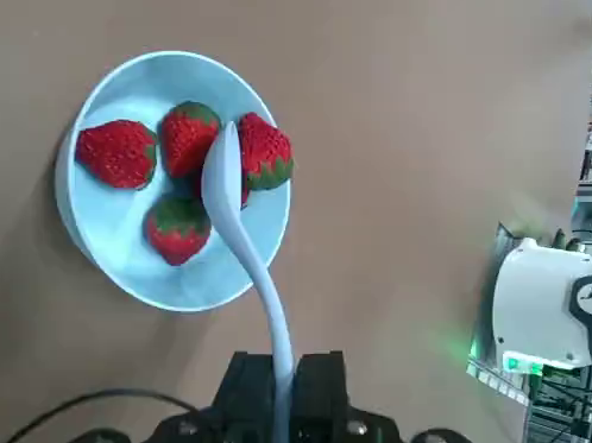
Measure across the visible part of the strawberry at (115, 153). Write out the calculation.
Actual span ≈ 3.0 cm
Edge pixels: (113, 187), (117, 121)
Span in pixels = √((117 − 113)² + (187 − 121)²) = 66 px
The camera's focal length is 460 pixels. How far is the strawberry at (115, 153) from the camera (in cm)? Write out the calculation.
Depth = focal length × actual span ÷ span in pixels = 460 × 3.0 ÷ 66 = 20.9 cm
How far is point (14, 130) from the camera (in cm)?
20.0
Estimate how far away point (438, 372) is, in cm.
49.6
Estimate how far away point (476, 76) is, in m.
0.528
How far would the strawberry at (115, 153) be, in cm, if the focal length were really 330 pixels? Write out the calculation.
Depth = focal length × actual span ÷ span in pixels = 330 × 3.0 ÷ 66 = 15.0 cm
